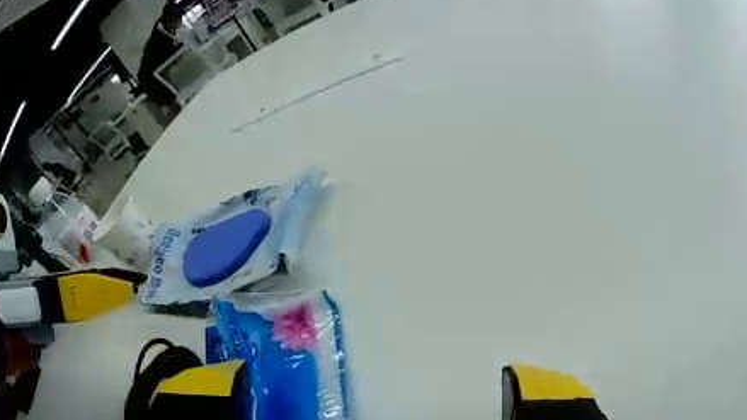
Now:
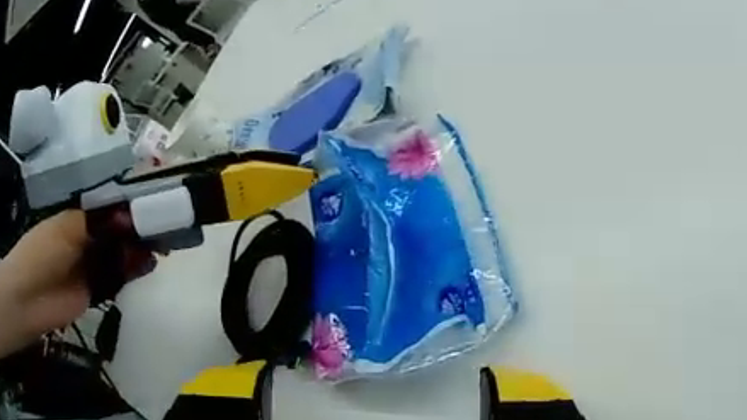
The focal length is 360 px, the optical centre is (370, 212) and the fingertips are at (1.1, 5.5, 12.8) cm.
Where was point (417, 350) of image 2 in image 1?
out of view
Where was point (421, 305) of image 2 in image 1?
out of view
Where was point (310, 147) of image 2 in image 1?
[213, 282]
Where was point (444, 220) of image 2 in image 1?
[313, 394]
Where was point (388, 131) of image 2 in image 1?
[275, 300]
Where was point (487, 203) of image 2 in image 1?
[349, 383]
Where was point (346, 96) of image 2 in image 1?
[254, 236]
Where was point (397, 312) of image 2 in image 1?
out of view
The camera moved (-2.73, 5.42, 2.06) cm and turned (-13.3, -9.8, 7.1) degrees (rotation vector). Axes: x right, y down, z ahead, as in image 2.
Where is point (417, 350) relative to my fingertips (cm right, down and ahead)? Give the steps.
Match in image 1: out of view, so can't triangulate
Depth by eye ≈ 13.2 cm
Right of the camera ≈ 1.8 cm
Down from the camera ≈ 5.4 cm
From the fingertips = (right, down, depth) - fingertips = (1.8, 5.4, 13.2) - (1.1, 5.5, 12.8) = (0.7, -0.1, 0.4) cm
Between the fingers? yes
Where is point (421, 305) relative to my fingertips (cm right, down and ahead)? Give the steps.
Match in image 1: out of view, so can't triangulate
Depth by eye ≈ 14.2 cm
Right of the camera = (x - centre x) * depth / focal length = (421 - 370) * 14.2 / 360 = 2.0 cm
Down from the camera = (y - centre y) * depth / focal length = (305 - 212) * 14.2 / 360 = 3.7 cm
From the fingertips = (right, down, depth) - fingertips = (2.0, 3.7, 14.2) - (1.1, 5.5, 12.8) = (0.9, -1.8, 1.4) cm
Between the fingers? maybe
